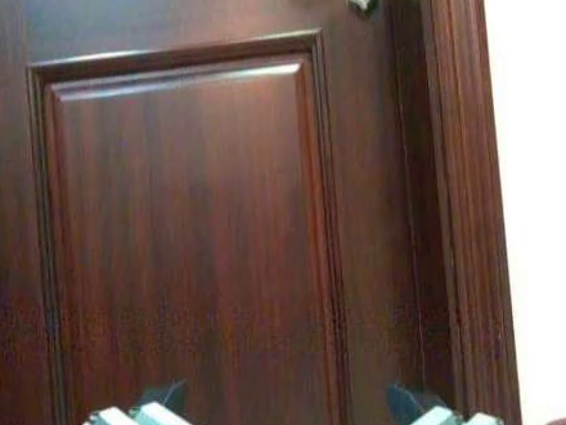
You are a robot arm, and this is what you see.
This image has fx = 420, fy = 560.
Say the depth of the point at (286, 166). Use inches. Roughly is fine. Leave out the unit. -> 25
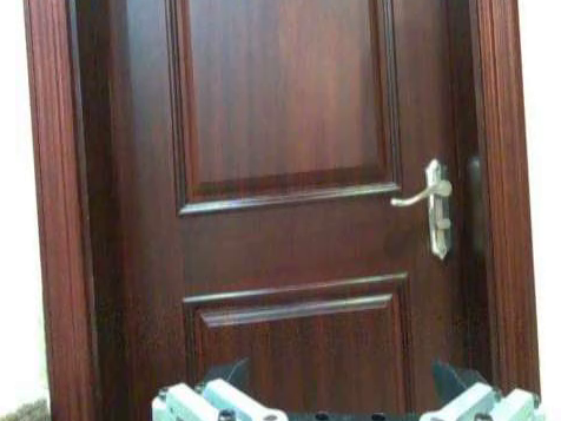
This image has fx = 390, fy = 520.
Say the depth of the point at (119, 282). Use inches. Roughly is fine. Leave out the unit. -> 30
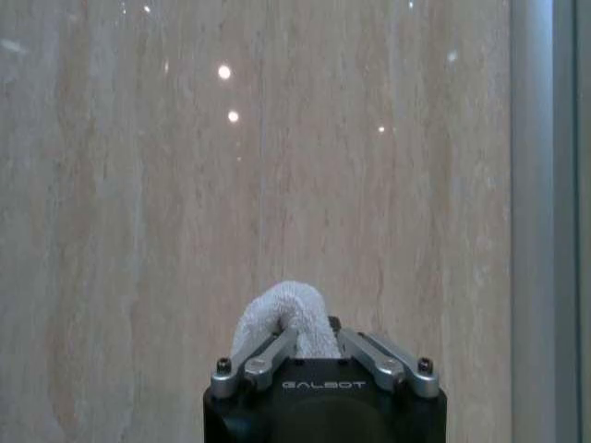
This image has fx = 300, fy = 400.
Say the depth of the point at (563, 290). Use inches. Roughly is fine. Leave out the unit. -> 10
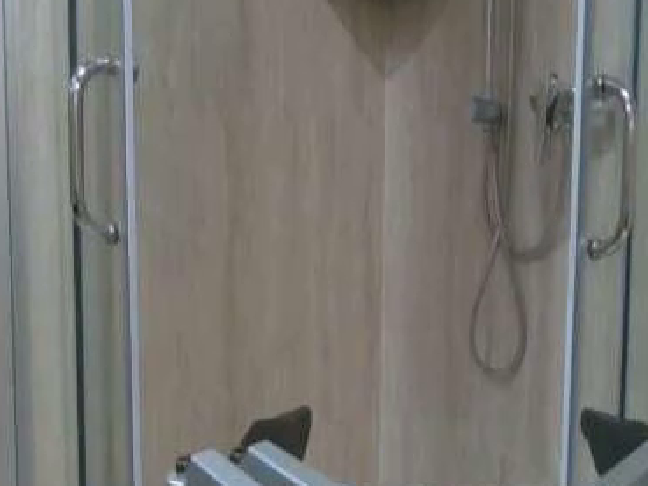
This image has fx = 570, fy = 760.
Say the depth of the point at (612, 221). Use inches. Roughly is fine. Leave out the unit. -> 39
